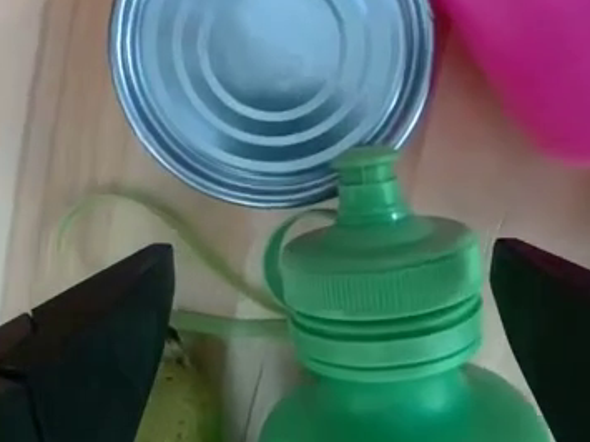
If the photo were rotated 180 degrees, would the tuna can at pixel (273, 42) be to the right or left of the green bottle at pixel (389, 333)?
right
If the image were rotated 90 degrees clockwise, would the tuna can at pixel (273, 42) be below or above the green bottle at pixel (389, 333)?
above
